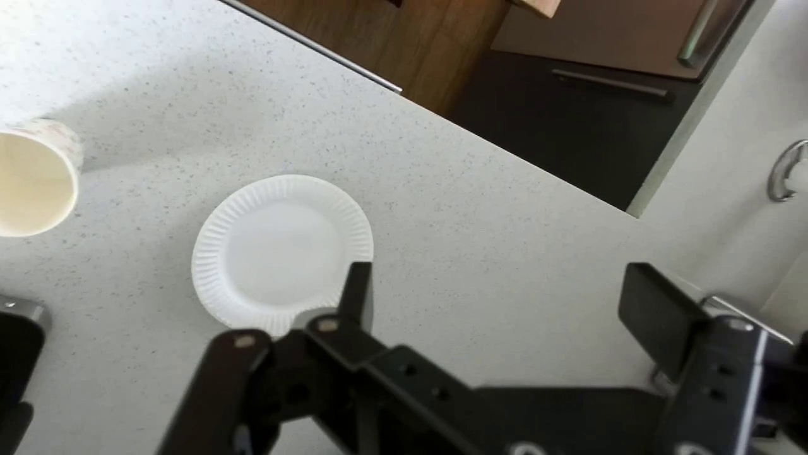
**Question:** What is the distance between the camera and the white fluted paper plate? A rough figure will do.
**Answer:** 23 inches.

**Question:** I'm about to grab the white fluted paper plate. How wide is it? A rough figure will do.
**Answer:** 9 inches.

